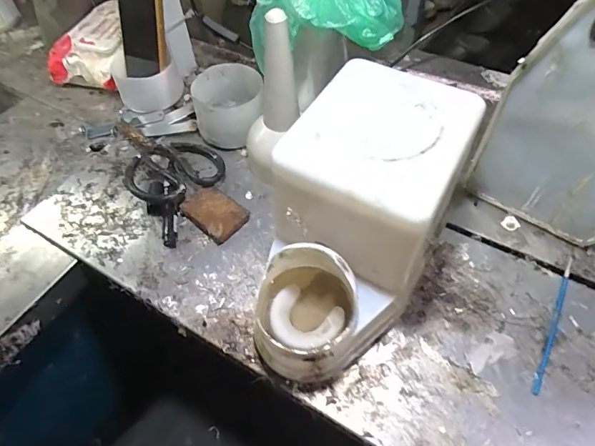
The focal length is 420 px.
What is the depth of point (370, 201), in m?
0.304
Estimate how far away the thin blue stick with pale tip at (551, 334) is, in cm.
39.1
